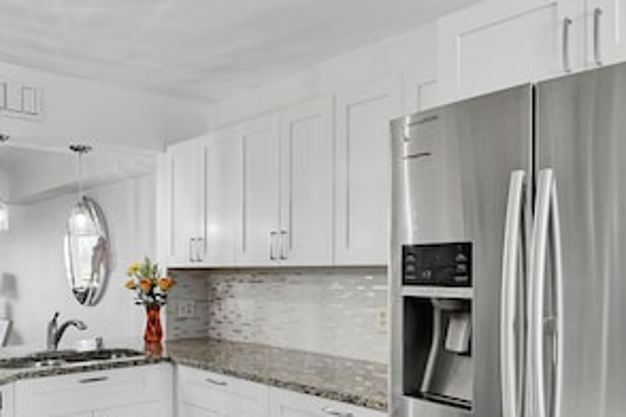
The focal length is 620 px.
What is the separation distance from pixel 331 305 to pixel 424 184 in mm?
1632

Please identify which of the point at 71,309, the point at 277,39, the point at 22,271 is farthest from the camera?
the point at 22,271

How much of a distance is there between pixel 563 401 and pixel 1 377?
234cm

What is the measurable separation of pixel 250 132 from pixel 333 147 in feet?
2.04

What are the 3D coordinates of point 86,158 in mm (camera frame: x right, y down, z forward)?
(-1743, -363, 4824)

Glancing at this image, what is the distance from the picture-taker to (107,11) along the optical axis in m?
2.65

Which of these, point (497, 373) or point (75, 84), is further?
point (75, 84)

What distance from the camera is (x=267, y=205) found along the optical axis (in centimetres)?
310

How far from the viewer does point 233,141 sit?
335 centimetres

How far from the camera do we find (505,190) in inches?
59.8

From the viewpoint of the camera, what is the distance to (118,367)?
306cm

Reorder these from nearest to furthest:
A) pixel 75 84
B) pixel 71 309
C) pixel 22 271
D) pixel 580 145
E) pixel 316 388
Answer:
pixel 580 145 < pixel 316 388 < pixel 75 84 < pixel 71 309 < pixel 22 271

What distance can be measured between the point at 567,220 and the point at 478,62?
25.1 inches

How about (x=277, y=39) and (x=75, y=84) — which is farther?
(x=75, y=84)

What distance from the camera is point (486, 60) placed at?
1.83m

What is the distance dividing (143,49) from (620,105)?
2.29 m

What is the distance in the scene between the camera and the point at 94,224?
205 inches

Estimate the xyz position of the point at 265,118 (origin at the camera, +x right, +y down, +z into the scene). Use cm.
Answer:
(-24, -43, 316)

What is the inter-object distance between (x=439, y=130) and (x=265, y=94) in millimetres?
2011

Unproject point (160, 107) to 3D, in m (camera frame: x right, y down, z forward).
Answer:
(-0.91, -0.59, 3.81)

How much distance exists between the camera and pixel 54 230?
19.8 feet

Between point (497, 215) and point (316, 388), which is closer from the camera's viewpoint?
point (497, 215)

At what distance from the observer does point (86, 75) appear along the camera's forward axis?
342 centimetres
